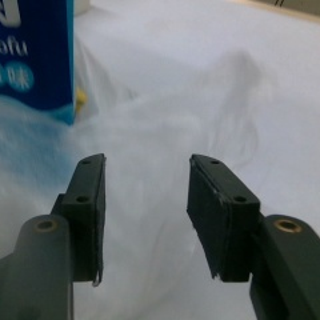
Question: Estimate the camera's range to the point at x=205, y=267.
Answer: roughly 7.4 inches

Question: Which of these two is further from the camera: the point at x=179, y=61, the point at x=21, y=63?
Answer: the point at x=179, y=61

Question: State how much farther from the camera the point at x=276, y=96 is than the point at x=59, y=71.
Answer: roughly 6.5 inches

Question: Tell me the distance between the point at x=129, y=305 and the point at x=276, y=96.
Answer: roughly 9.5 inches

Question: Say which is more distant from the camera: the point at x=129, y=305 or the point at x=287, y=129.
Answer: the point at x=287, y=129

